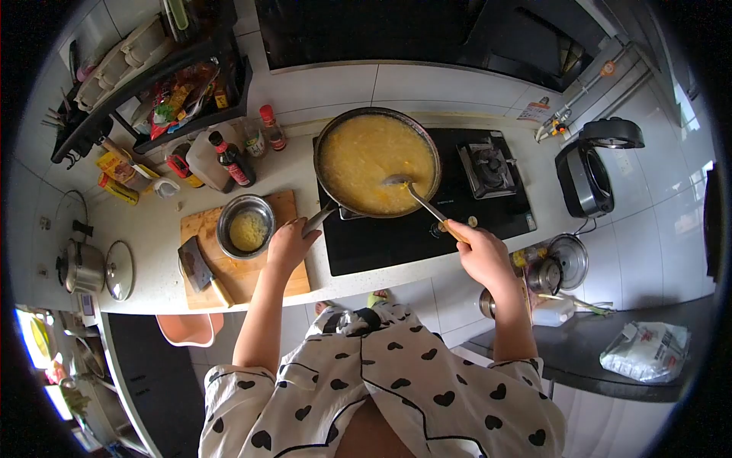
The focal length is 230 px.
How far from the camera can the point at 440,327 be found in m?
1.27

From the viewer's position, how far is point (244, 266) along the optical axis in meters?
0.59

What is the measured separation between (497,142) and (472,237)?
651mm

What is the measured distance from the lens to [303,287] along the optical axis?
593 millimetres

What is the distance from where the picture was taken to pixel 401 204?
530 millimetres

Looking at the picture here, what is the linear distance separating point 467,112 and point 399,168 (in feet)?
1.50

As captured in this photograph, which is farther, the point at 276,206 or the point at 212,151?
the point at 276,206

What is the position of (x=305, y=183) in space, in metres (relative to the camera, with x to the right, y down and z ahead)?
(-0.166, -0.118, 0.682)

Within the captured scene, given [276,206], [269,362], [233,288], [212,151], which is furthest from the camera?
[276,206]

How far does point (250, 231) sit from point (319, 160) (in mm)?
285

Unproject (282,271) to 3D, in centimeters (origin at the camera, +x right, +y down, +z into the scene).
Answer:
(-12.8, 7.9, 36.5)

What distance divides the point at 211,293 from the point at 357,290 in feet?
1.36

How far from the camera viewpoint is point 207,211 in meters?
0.61

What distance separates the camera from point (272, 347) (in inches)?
12.76

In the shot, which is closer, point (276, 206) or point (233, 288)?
point (233, 288)

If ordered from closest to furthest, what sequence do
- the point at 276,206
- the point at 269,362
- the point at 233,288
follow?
the point at 269,362 → the point at 233,288 → the point at 276,206

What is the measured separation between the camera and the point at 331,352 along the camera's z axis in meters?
0.32

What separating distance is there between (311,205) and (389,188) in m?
0.25

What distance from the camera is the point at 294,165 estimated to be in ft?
2.33

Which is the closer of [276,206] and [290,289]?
[290,289]

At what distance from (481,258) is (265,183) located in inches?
24.42

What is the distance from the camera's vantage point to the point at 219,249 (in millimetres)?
584

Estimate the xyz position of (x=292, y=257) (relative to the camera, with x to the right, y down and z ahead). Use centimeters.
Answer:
(-11.7, 5.8, 38.4)
